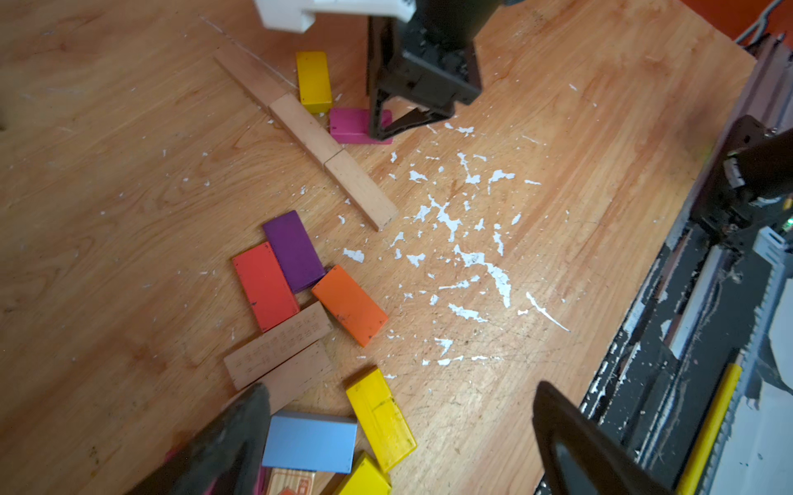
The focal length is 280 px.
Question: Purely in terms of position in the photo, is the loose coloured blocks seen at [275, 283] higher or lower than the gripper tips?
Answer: The loose coloured blocks seen at [275, 283] is higher in the photo.

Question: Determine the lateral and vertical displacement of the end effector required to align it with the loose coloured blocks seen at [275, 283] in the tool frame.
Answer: The alignment correction needed for the loose coloured blocks seen at [275, 283] in the gripper's frame is 10.0 cm to the left and 4.0 cm down.

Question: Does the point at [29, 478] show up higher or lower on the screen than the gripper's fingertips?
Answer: The point at [29, 478] is lower in the shot.

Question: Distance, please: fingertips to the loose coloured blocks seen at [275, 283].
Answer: Around 16.1 cm to the loose coloured blocks seen at [275, 283].

